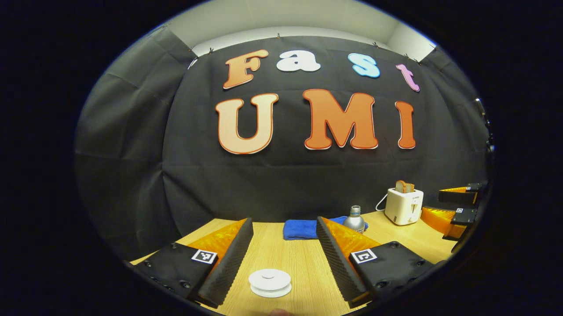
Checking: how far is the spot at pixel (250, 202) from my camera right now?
Approximately 634 mm.
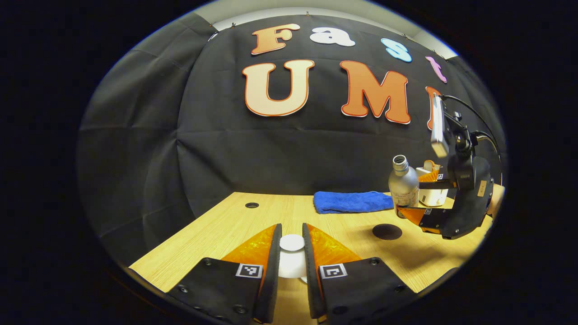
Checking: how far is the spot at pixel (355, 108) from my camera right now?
Approximately 505 mm.
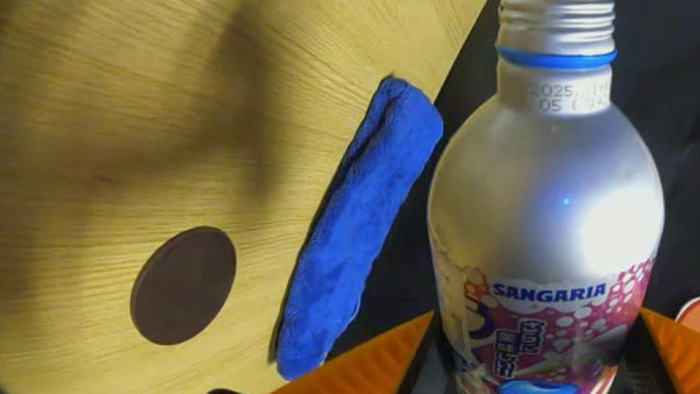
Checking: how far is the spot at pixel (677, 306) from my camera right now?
Approximately 350 mm.
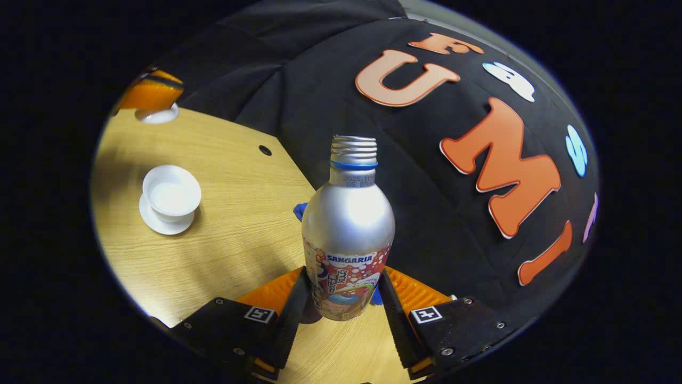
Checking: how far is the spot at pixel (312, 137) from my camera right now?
Approximately 534 mm.
